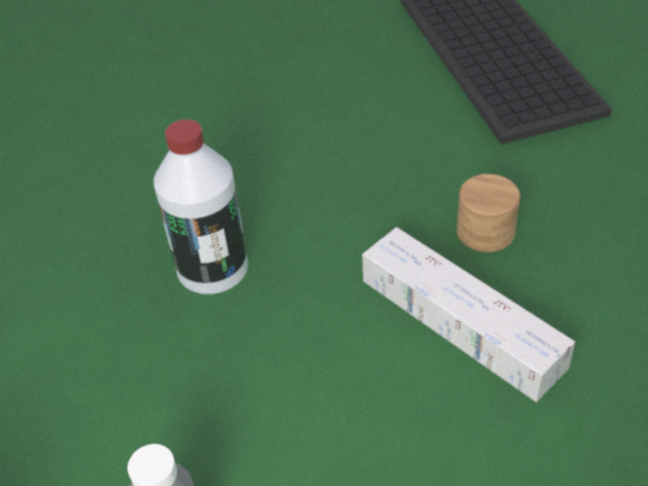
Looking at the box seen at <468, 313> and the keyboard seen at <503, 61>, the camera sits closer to the box.
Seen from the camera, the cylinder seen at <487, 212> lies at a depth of 826mm.
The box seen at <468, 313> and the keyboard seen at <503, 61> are 396mm apart.
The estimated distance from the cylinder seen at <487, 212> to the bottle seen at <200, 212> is 260mm.
